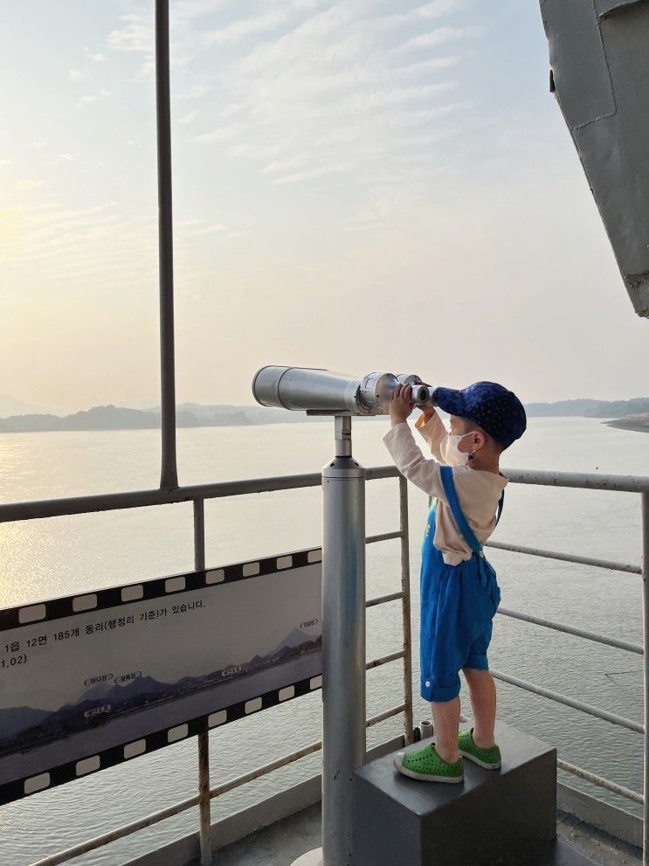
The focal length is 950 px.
(1) Find the distance between the young child and the camera.
A: 4.32 m
B: 1.12 m
C: 8.49 m
D: 2.20 m
Solution: D: 2.20 m
(2) Tell me the distance between the railing post at (404,604) and the green sandal at (428,765).
A: 0.90 m
B: 0.43 m
Solution: A: 0.90 m
(3) depth of the telescope barrel at (333,391)
A: 2.19 m
B: 1.06 m
Solution: A: 2.19 m
(4) Is the distance from the camera to the green sandal at (428,765) greater than the distance to the railing post at (404,604)?
A: Yes
B: No
Solution: B: No
(5) what depth is the surface at (9,739) at
A: 10.10 m
B: 2.20 m
C: 4.72 m
Solution: B: 2.20 m
(6) From the camera, how far is the blue overalls?
A: 1.00 m
B: 2.20 m
C: 0.21 m
D: 0.46 m
Solution: B: 2.20 m
(7) How far is the surface at (211,641) from where the picture was taken?
A: 3.80 m
B: 1.71 m
C: 2.55 m
Solution: C: 2.55 m
(8) The surface at (389,574) — depth?
A: 2.19 m
B: 3.17 m
Solution: B: 3.17 m
